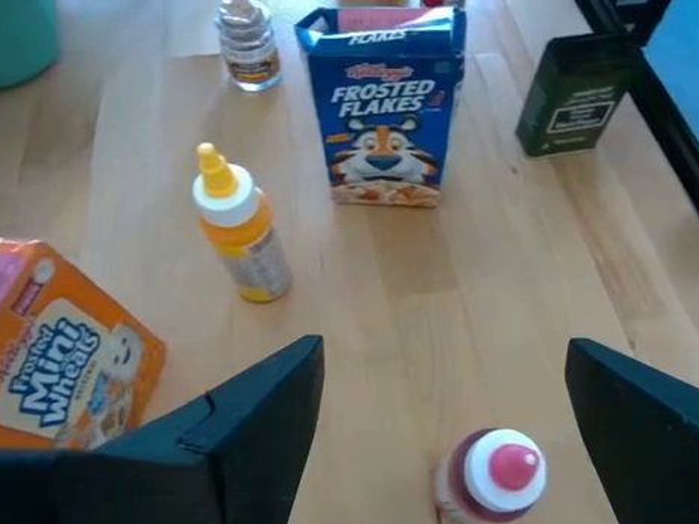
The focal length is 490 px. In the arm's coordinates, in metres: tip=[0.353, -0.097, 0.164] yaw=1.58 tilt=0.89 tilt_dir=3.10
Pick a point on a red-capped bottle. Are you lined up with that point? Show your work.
Red-capped bottle: at (496, 476)
Spot straight below the gripper: (400, 475)
Offset right in the image ≈ 0.028 m
Offset up in the image ≈ -0.014 m
Image right, in the arm's axes = (cos(yaw), sin(yaw)) = (cos(1.58), sin(1.58)) = (-0.009, 1.000)
Image up, in the arm's axes = (-sin(yaw), cos(yaw)) = (-1.000, -0.009)
Move = offset right × image right + offset up × image up = 0.028 × (-0.009, 1.000) + (-0.014) × (-1.000, -0.009) = (0.014, 0.028) m
New position = tip + move = (0.353, -0.097) + (0.014, 0.028) = (0.367, -0.069) m
Length of the move = √(0.014² + 0.028²) = 0.031 m
Lined up (within 0.02 m)? 0.031 ≥ 0.02, so no
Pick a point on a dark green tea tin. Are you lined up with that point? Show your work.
Dark green tea tin: at (583, 91)
Spot straight below the gripper: (400, 475)
Offset right in the image ≈ 0.115 m
Offset up in the image ≈ 0.220 m
Image right, in the arm's axes = (cos(yaw), sin(yaw)) = (cos(1.58), sin(1.58)) = (-0.009, 1.000)
Image up, in the arm's axes = (-sin(yaw), cos(yaw)) = (-1.000, -0.009)
Move = offset right × image right + offset up × image up = 0.115 × (-0.009, 1.000) + 0.220 × (-1.000, -0.009) = (-0.221, 0.113) m
New position = tip + move = (0.353, -0.097) + (-0.221, 0.113) = (0.132, 0.016) m
Length of the move = √((-0.221)² + 0.113²) = 0.248 m
Lined up (within 0.02 m)? 0.248 ≥ 0.02, so no
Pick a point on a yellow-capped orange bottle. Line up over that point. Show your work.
Yellow-capped orange bottle: at (239, 224)
Spot straight below the gripper: (400, 475)
Offset right in the image ≈ -0.080 m
Offset up in the image ≈ 0.097 m
Image right, in the arm's axes = (cos(yaw), sin(yaw)) = (cos(1.58), sin(1.58)) = (-0.009, 1.000)
Image up, in the arm's axes = (-sin(yaw), cos(yaw)) = (-1.000, -0.009)
Move = offset right × image right + offset up × image up = -0.080 × (-0.009, 1.000) + 0.097 × (-1.000, -0.009) = (-0.096, -0.081) m
New position = tip + move = (0.353, -0.097) + (-0.096, -0.081) = (0.257, -0.178) m
Length of the move = √((-0.096)² + (-0.081)²) = 0.126 m
Already lined up (within 0.02 m)? 0.126 ≥ 0.02, so no
